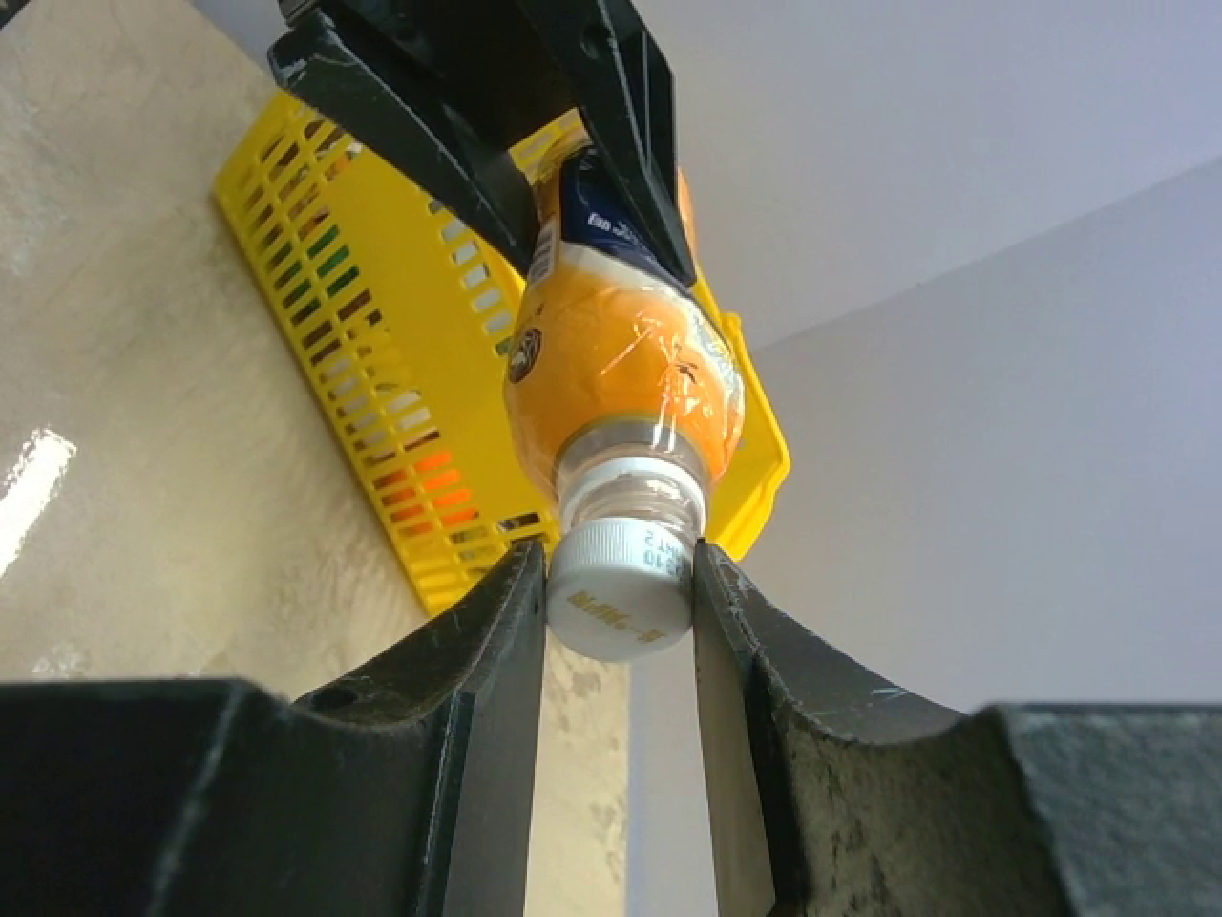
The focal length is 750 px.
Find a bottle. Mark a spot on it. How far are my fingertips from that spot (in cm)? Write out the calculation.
Where the fingertips would meet: at (619, 560), depth ≈ 14.9 cm
Bottle: at (625, 396), depth ≈ 16.4 cm
Forward = object depth - fingertip depth = 16.4 - 14.9 = 1.5 cm
Right of the fingertips ≈ 0.1 cm
Down from the fingertips ≈ -3.4 cm
Distance = sqrt(forward^2 + right^2 + down^2) = sqrt(1.5^2 + 0.1^2 + (-3.4)^2) = 3.7 cm
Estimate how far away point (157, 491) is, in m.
0.458
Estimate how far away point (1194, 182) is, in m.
0.736
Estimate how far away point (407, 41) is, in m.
0.204
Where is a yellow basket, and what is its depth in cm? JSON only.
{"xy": [392, 300], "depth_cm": 50.0}
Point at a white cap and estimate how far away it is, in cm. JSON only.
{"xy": [621, 572], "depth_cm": 13.5}
